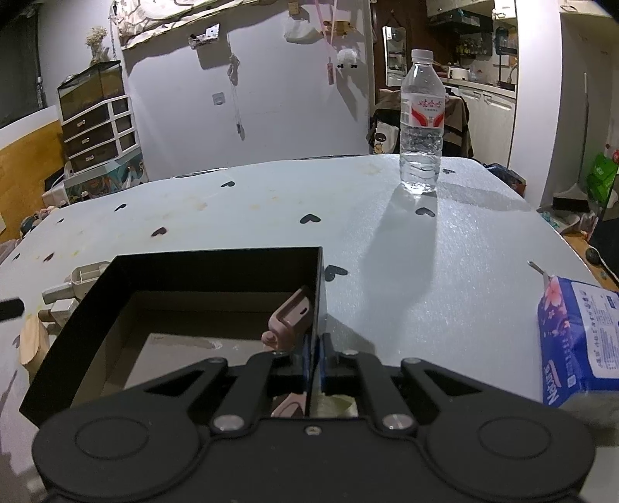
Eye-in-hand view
[request] From where this photo was taken, how far away is the spot at pixel column 313, row 59? In centimetres, please. No need to be exact.
[reply] Relative to the camera, the spot at pixel column 313, row 59 sits at a depth of 97 cm.
[request] Which is closer to where the photo was taken from, the spot at pixel column 134, row 340 or the spot at pixel column 483, row 191?
[reply] Comparing the spot at pixel column 134, row 340 and the spot at pixel column 483, row 191, the smaller distance from the camera belongs to the spot at pixel column 134, row 340.
[request] the camera and the spot at pixel column 152, row 355 more than 14 cm apart? Return a boolean.
[reply] true
